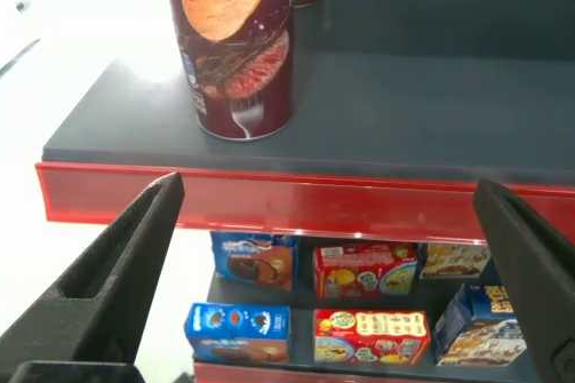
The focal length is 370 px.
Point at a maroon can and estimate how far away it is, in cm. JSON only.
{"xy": [233, 32], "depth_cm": 18.8}
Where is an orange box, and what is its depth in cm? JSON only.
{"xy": [365, 336], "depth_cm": 47.2}
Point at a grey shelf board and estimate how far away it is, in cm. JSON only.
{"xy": [502, 90], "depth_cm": 26.9}
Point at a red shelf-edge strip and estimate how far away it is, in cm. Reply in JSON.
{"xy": [393, 209], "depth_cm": 22.5}
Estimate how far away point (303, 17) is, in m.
0.350
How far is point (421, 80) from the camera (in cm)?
27.6
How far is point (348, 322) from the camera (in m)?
0.480
